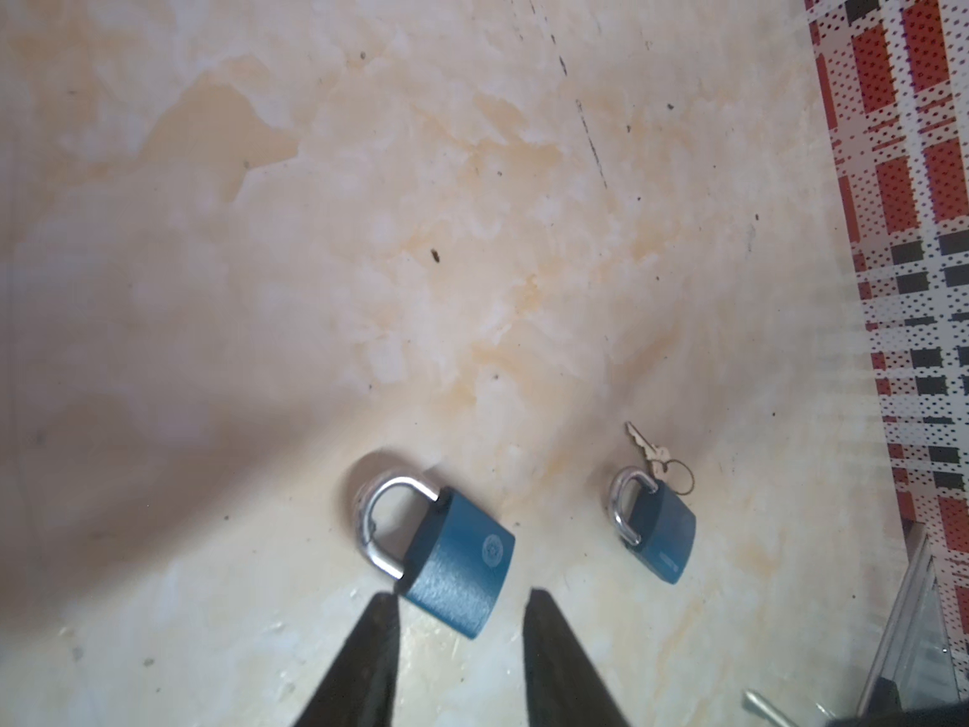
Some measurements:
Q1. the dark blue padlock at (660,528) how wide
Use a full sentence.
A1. To grasp the dark blue padlock at (660,528), the gripper must open about 1.4 inches.

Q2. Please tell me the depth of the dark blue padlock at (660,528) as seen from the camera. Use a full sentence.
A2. The dark blue padlock at (660,528) appears at a camera distance of 8.2 inches.

